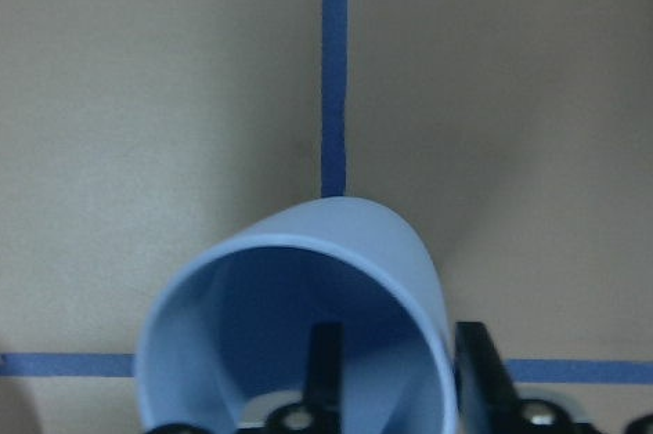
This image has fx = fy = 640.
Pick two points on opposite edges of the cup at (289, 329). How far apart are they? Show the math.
Actual span ≈ 7.8 cm
Edge pixels: (144, 329), (448, 329)
Span in the image = 448 - 144 = 304 px
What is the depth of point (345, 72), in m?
0.26
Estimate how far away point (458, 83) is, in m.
0.26
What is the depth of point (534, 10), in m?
0.25
